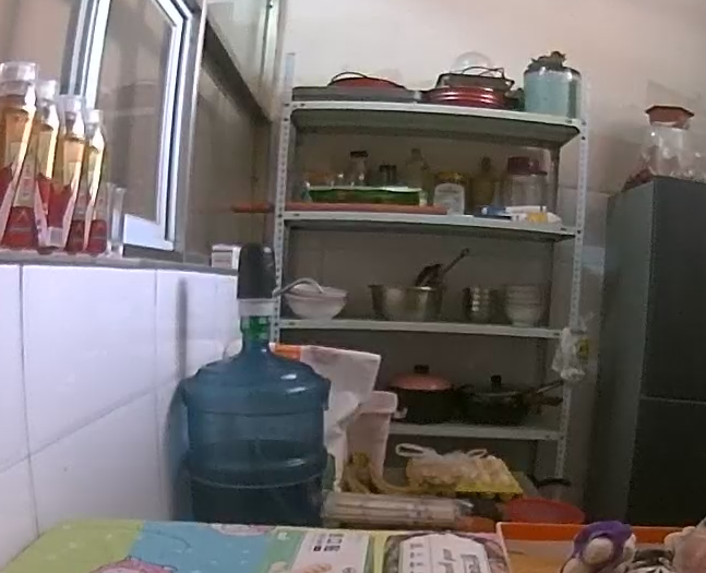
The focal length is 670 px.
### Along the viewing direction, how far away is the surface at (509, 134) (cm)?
243.9 cm

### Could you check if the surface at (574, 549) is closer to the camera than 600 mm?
yes

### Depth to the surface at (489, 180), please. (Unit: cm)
255.3 cm

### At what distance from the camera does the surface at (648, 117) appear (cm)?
241.3 cm

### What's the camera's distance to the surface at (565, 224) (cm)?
238.5 cm

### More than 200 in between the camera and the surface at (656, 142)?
no

